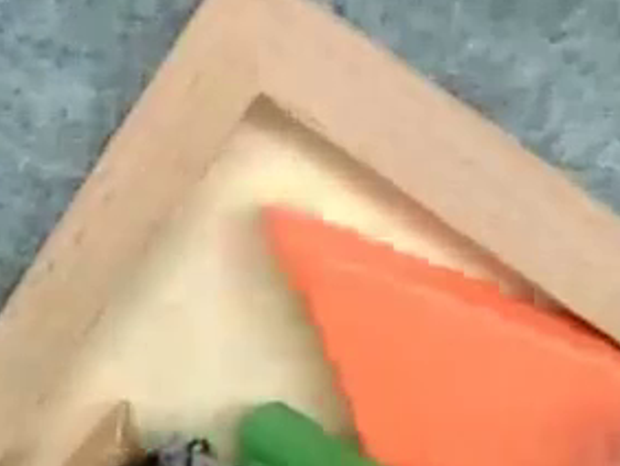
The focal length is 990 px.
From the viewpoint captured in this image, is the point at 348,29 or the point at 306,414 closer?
the point at 348,29

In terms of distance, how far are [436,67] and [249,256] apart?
28 mm

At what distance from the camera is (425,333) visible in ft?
0.35

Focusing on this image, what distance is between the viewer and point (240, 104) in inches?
3.93

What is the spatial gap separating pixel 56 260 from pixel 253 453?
0.111ft

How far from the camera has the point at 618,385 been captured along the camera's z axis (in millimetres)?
109

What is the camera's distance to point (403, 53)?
10.7 centimetres

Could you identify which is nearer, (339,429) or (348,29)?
(348,29)

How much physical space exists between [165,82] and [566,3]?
0.04 metres

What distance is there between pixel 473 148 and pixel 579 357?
0.03 meters

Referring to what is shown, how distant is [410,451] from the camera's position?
11.3cm

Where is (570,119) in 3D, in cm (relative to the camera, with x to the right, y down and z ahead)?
(2.7, -1.2, 11.0)

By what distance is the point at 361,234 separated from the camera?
0.361ft

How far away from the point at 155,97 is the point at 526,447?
56mm

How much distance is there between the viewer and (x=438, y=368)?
0.360 ft

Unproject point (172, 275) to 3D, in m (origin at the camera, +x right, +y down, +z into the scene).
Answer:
(-0.015, 0.005, 0.111)

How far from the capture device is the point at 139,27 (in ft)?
0.34

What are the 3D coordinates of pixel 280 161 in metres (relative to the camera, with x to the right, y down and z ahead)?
(-0.003, -0.008, 0.107)

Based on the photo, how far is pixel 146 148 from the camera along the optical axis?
10.1 cm

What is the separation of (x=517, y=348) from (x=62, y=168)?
2.10 inches
